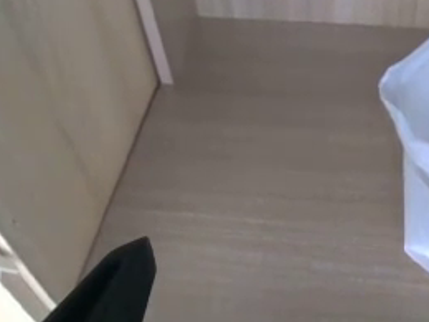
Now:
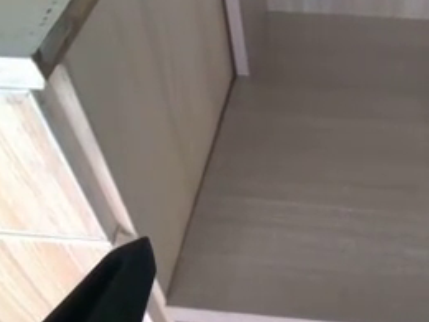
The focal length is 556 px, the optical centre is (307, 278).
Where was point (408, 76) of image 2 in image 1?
[335, 83]
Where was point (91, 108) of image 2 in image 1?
out of view
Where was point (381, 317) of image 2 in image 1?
out of view
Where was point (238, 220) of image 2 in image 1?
[147, 233]
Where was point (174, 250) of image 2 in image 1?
[77, 265]
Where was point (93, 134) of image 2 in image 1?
out of view
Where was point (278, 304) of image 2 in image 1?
[178, 319]
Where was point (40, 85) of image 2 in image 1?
out of view
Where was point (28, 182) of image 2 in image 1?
out of view
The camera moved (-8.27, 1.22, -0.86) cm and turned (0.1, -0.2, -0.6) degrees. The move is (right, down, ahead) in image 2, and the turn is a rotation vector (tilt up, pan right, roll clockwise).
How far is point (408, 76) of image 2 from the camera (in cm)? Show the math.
In image 1: (335, 83)
Lens distortion: small
Corrected for the turn = (335, 83) rotated by (-0.1, 0.2, 0.6) degrees = (339, 84)
Disparity in x = 339 - 408 = -69 px
Pixels from centre = 339 - 307 = 32 px
Depth = (focal length · move right - pixels from centre · move ahead) / disparity = (556 · (-8.27) - 32 · (-0.86)) / (-69) = (-4598.12 - (-27.52)) / (-69) = -4570.6 / (-69) = 66.2 cm
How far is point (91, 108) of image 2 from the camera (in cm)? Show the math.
In image 1: out of view, so can't triangulate
Depth ≈ 32.0 cm
